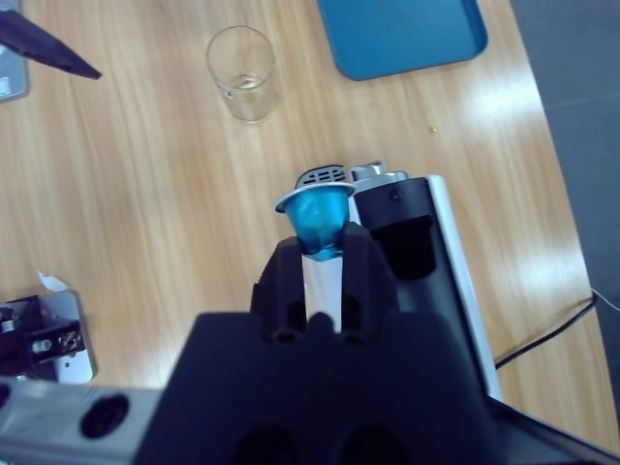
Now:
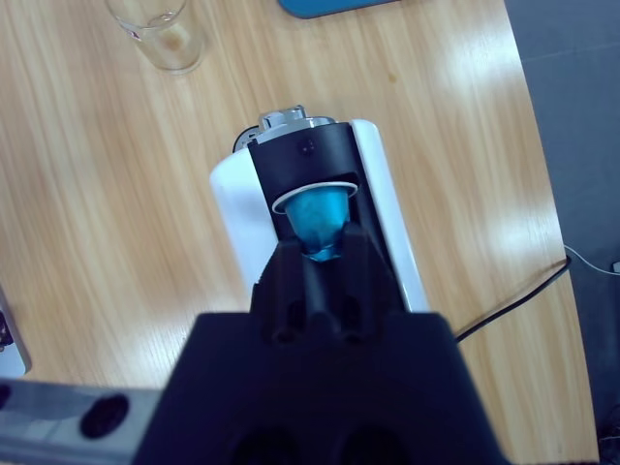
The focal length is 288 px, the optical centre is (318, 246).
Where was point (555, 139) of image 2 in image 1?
[573, 181]
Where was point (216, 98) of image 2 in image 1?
[281, 144]
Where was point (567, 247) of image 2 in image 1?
[592, 288]
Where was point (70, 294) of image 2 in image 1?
[142, 307]
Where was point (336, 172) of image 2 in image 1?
[419, 216]
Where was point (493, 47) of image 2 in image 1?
[520, 105]
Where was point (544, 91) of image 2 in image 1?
[561, 136]
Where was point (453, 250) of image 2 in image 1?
[486, 284]
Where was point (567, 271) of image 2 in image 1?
[593, 308]
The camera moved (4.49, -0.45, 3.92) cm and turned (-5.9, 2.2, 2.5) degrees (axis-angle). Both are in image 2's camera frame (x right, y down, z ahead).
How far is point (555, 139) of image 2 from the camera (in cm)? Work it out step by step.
Match in image 1: (573, 181)
Lens distortion: small
Corrected for the turn = (573, 181) rotated by (5.9, -2.2, -2.5) degrees = (558, 141)
Disparity in x = 558 - 555 = 3 px, too small to triangulate
Depth by eye ≈ 127.9 cm
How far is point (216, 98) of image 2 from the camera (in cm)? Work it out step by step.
Match in image 1: (281, 144)
Lens distortion: small
Corrected for the turn = (281, 144) rotated by (5.9, -2.2, -2.5) degrees = (263, 111)
Disparity in x = 263 - 216 = 47 px
Pixels from centre = 263 - 318 = -55 px
Depth = (focal length * move right - pixels from centre * move ahead) / disparity = (288 * 4.49 - (-55) * 3.92) / 47 = (1293.12 - (-215.6)) / 47 = 1508.72 / 47 = 32.1 cm
